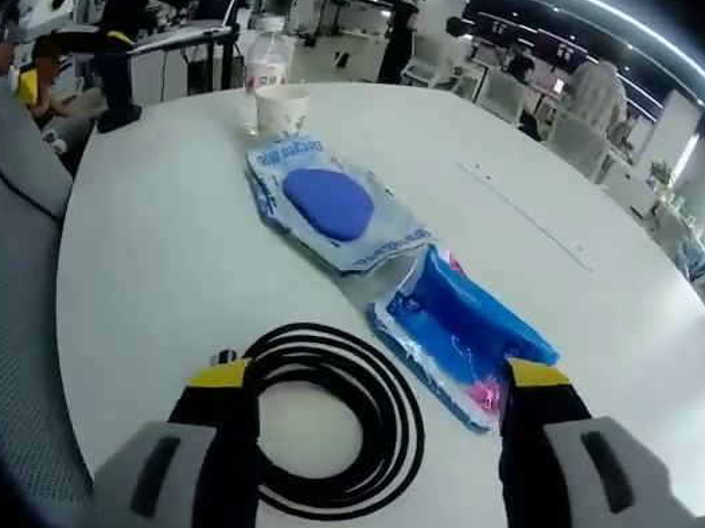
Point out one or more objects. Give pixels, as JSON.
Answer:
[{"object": "cable coil", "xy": [327, 417]}]

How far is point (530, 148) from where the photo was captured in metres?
0.66

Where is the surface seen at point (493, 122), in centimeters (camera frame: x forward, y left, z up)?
(73.9, -44.0, 44.5)

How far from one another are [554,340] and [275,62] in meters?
0.47

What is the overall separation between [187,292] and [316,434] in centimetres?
13.8

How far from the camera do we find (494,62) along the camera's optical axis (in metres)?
2.42

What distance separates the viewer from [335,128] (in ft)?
1.43

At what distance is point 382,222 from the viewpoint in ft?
0.90

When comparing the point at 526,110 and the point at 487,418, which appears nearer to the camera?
the point at 487,418

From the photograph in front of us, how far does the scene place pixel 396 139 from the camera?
0.45 m

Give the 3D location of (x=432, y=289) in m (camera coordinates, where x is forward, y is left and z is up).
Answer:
(0.205, -0.059, -0.019)

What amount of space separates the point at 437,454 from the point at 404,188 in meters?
0.29

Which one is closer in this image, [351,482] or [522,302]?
[351,482]

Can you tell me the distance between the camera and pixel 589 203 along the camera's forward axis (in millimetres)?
502

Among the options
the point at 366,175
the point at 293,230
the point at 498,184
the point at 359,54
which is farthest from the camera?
the point at 359,54

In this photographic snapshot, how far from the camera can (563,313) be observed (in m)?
0.25

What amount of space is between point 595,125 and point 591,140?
0.54 m

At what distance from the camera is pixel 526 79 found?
5.550ft
